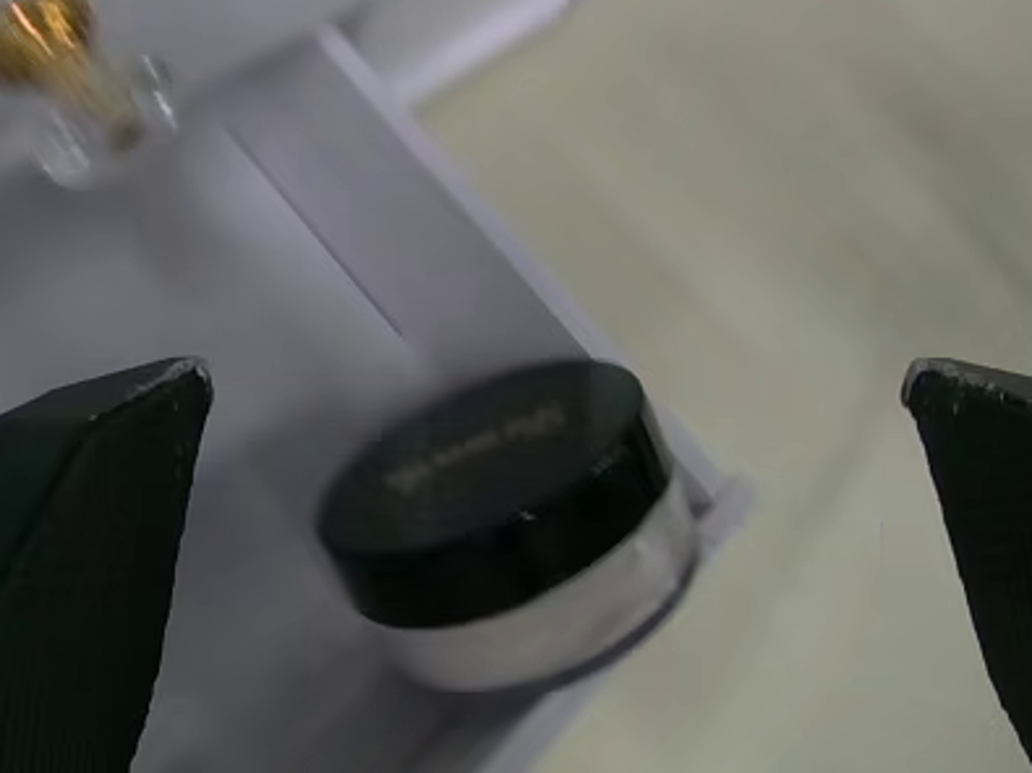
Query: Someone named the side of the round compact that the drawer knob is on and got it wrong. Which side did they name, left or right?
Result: right
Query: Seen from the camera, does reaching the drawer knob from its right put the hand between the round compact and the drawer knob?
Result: yes
